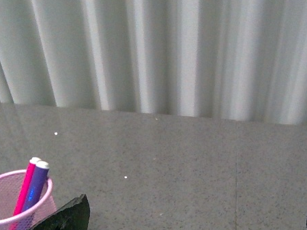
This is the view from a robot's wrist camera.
Side of the purple pen at (36, 186) with respect to the end effector: left or right?
(A) right
(B) left
(B)
Depth reading at the purple pen at (36, 186)?
(A) 18.4cm
(B) 30.0cm
(B)
